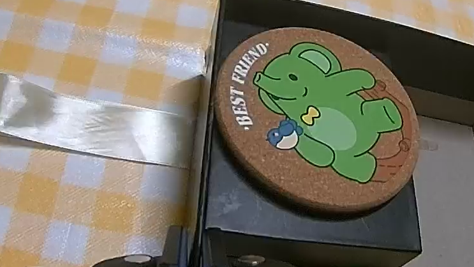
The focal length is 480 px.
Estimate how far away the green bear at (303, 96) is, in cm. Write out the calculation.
Actual span: about 6.0 cm
Opposite edges: (261, 72), (377, 139)
Span in pixels = sqrt((377 - 261)^2 + (139 - 72)^2) = 134 px
Depth = focal length * actual span / span in pixels = 480 * 6.0 / 134 = 21.5 cm
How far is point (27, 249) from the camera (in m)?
0.209
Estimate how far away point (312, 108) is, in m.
0.203
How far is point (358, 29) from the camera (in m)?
0.236
